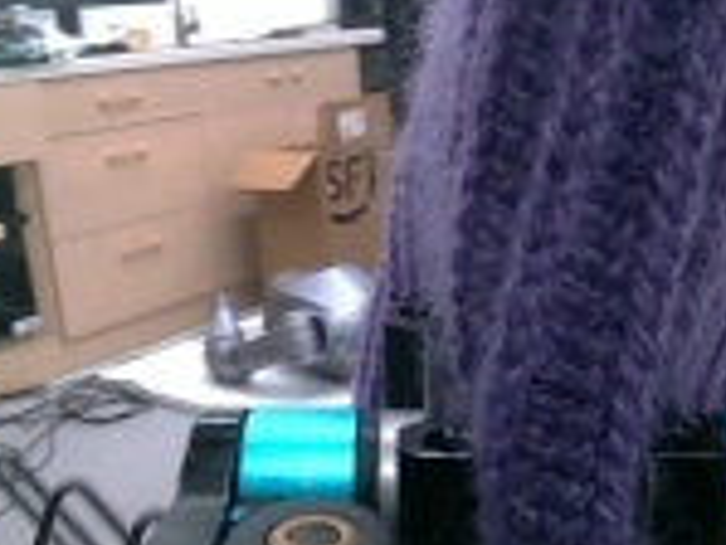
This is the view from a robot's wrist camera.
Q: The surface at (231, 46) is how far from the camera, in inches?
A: roughly 135.5 inches
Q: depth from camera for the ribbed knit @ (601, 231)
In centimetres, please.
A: roughly 7.8 centimetres
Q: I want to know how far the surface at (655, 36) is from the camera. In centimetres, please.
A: roughly 7.5 centimetres
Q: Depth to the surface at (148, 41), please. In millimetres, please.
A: roughly 3507 millimetres
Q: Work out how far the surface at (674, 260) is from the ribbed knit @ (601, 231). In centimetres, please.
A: roughly 0.6 centimetres
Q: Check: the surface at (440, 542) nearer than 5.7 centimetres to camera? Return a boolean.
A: false
